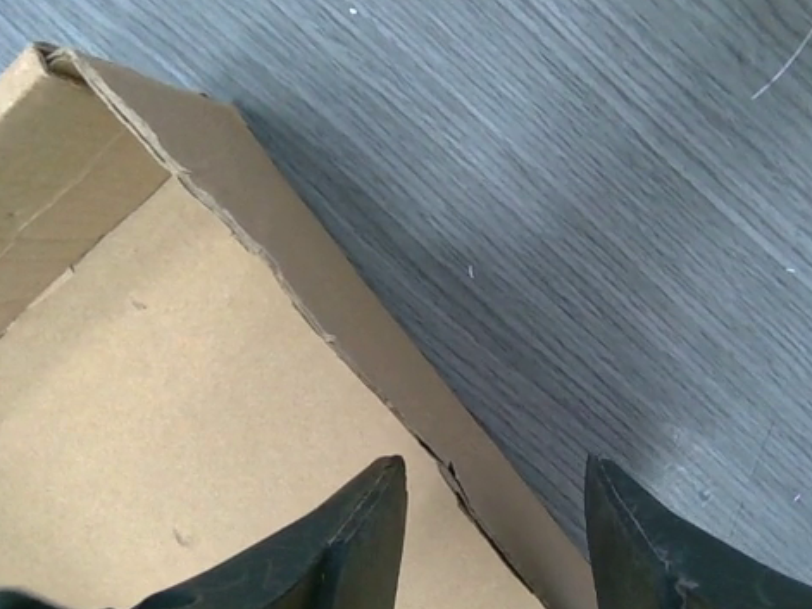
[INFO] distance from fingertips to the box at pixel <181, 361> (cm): 9.8
